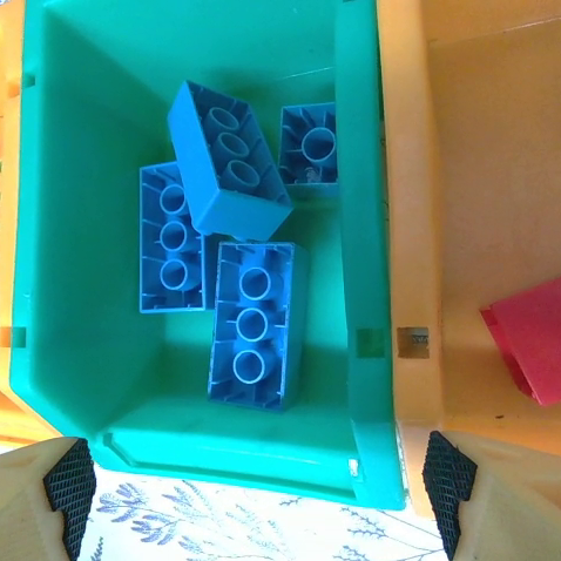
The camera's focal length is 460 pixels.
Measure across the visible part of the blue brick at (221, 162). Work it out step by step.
Real size ≈ 3.6 cm
Opposite edges: (182, 172), (269, 150)
Size in the image = sqrt((269 - 182)^2 + (172 - 150)^2) = 90 px
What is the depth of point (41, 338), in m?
0.150
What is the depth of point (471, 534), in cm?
7.6
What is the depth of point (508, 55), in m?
0.166
